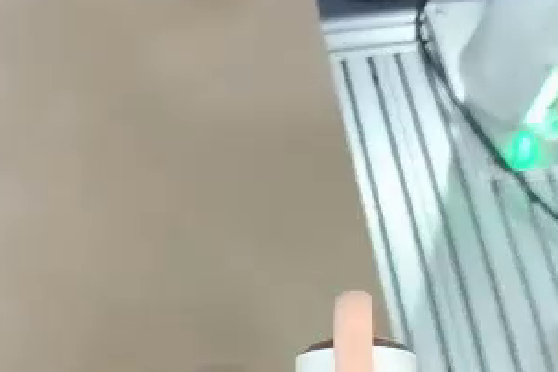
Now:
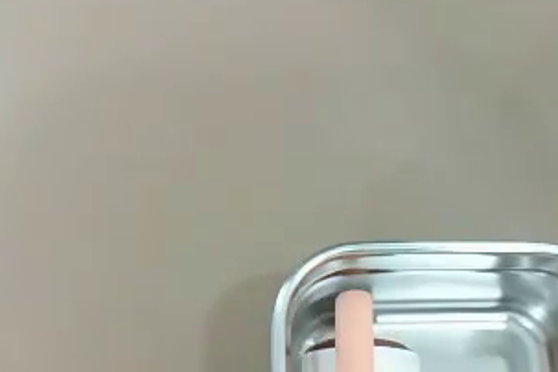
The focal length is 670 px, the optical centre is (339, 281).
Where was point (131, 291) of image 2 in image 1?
out of view
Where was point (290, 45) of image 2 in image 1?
[37, 239]
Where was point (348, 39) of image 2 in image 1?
[75, 226]
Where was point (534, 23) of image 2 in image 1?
[218, 174]
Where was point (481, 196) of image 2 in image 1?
[160, 332]
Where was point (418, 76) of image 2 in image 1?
[121, 245]
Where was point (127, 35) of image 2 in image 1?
out of view
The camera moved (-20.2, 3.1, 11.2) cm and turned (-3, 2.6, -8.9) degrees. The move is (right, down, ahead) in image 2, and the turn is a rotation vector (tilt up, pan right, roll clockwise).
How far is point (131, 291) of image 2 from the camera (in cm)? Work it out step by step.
Match in image 1: out of view, so can't triangulate
Estimated depth ≈ 27.1 cm
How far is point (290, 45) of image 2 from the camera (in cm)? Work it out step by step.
Match in image 1: (37, 239)
Lens distortion: too large to triangulate
Estimated depth ≈ 32.1 cm
